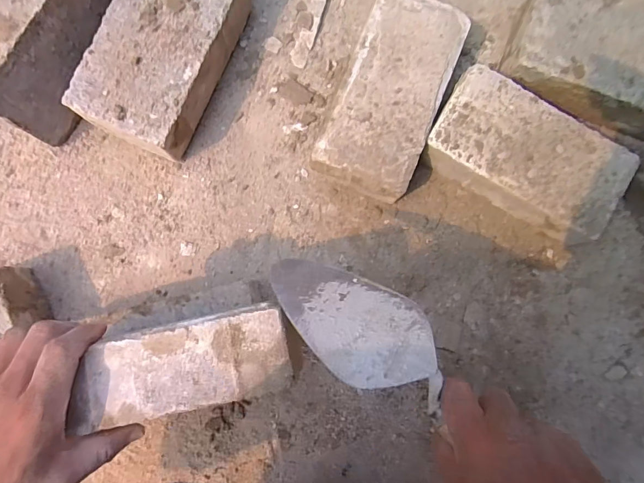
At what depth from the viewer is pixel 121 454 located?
0.438 meters

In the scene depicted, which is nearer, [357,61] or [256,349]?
[256,349]

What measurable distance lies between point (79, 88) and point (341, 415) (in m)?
0.438

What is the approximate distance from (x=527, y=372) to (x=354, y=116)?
34.3 centimetres

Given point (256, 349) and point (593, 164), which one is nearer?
point (256, 349)

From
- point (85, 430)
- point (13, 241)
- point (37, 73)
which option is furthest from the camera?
point (13, 241)

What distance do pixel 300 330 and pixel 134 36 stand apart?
0.349m

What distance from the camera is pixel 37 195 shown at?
0.461 meters

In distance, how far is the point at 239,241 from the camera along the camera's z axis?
46.6 centimetres

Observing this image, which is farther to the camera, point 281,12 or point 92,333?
point 281,12

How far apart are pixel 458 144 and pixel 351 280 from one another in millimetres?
206

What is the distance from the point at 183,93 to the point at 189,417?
13.83 inches

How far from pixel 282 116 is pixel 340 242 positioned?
166 mm

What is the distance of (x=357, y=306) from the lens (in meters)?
0.295

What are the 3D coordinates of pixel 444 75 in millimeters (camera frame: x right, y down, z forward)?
(130, -174, 424)

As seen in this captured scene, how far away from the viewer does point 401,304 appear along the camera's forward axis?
30.4 cm

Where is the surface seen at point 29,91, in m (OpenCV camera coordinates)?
(-0.284, -0.145, 0.401)

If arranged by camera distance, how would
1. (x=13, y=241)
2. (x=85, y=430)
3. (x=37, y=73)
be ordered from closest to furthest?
(x=85, y=430) → (x=37, y=73) → (x=13, y=241)

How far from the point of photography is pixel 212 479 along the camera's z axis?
0.435 metres

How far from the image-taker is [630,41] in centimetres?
42.5

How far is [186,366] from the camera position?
11.13 inches

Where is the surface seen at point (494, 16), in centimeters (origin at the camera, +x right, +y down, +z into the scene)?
(21.1, -27.4, 49.5)

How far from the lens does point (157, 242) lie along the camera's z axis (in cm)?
46.4
